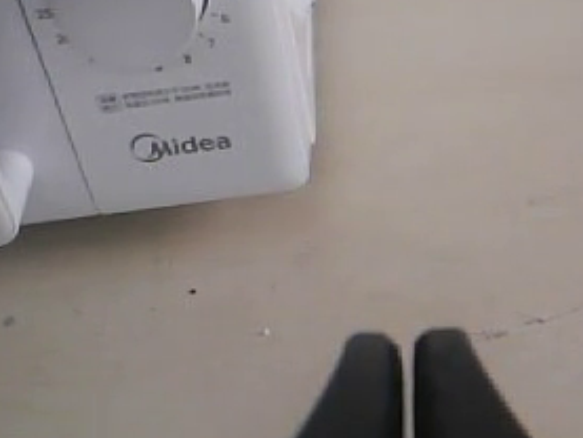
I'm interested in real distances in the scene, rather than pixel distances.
Measure how far the spot at pixel (150,95) and the spot at pixel (495,234) are from each other.
131 mm.
Measure how far the spot at pixel (329,201) and the spot at pixel (348,409) are from each other.
309 mm.
Measure how far the spot at pixel (291,15) and the spot at pixel (66,262) are from each other.
129 mm.
Which one is more in the foreground, the spot at pixel (348,409) or the spot at pixel (329,201)?
The spot at pixel (348,409).
In this picture, how far from the camera is the spot at pixel (150,95)?
356 mm.
